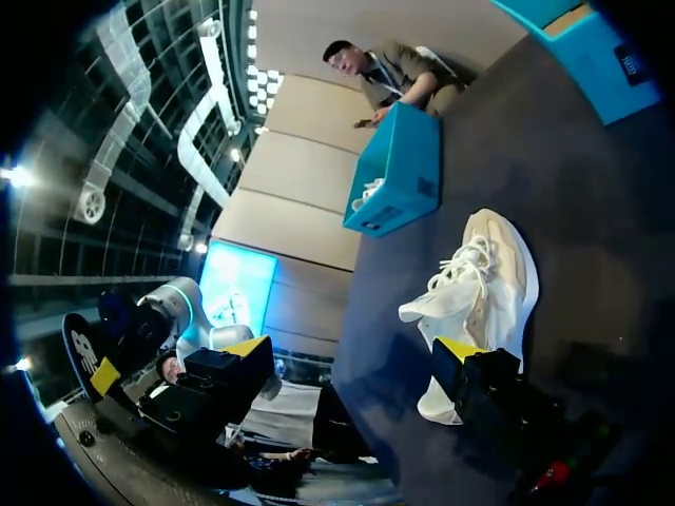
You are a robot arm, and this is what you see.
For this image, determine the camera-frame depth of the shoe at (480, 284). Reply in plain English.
Around 0.7 ft.
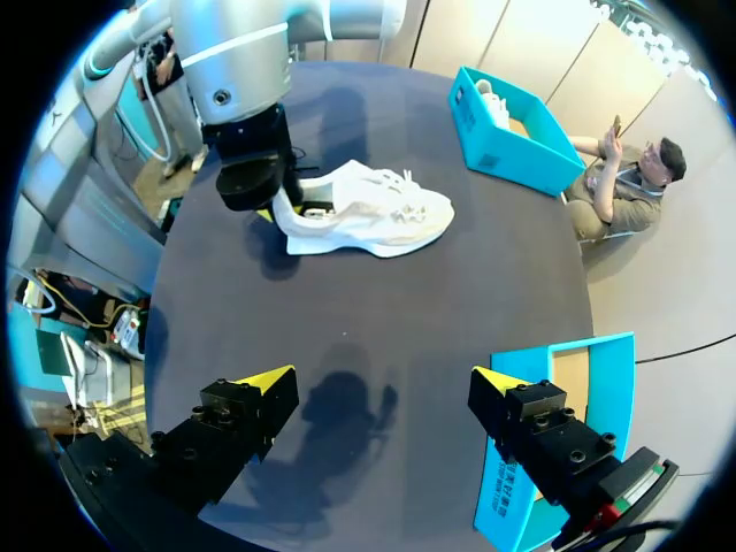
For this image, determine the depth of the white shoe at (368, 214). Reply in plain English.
Around 1.0 ft.
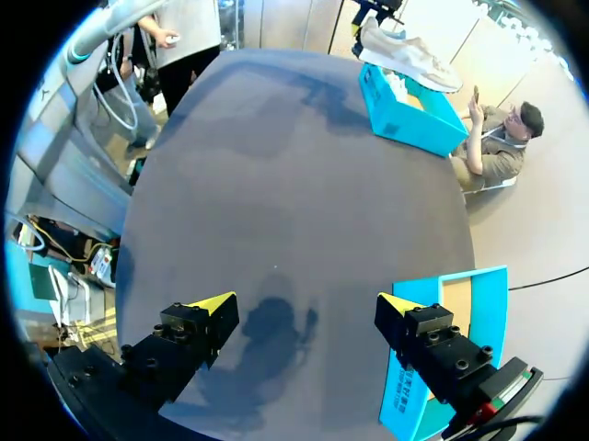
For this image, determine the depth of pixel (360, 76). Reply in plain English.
Around 1.9 ft.
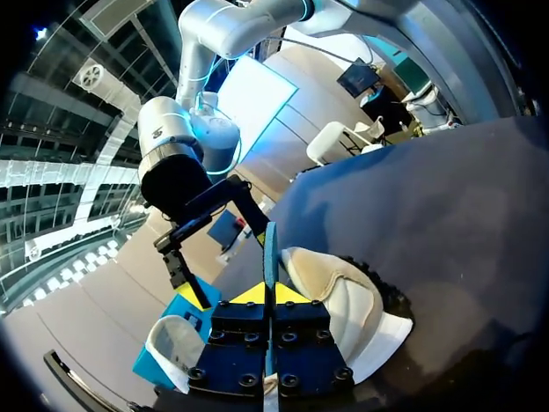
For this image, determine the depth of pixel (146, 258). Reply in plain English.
Around 6.7 ft.
